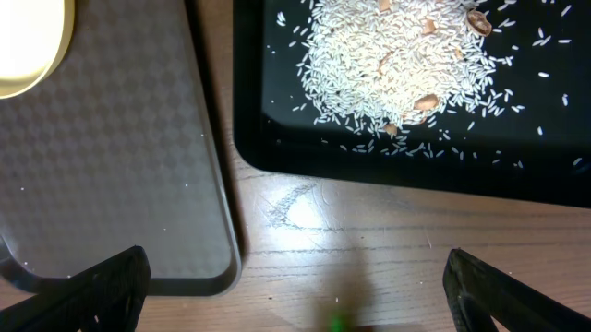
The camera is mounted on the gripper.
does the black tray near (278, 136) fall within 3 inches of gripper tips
no

